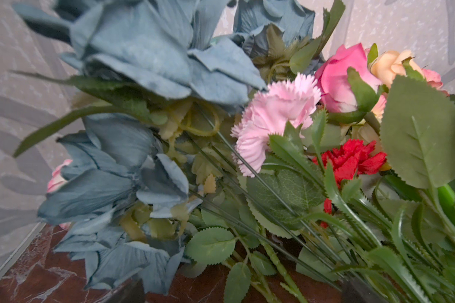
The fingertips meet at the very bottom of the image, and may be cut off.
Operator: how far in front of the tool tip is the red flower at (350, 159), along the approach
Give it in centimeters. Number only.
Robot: 6.4
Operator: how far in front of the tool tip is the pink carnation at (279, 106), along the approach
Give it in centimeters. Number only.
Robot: 5.9
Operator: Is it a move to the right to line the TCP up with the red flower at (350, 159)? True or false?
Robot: true
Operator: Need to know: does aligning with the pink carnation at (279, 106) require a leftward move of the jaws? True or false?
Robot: false
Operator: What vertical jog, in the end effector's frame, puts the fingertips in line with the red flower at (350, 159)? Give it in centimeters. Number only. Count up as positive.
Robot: 3.5
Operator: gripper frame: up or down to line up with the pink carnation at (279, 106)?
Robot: up
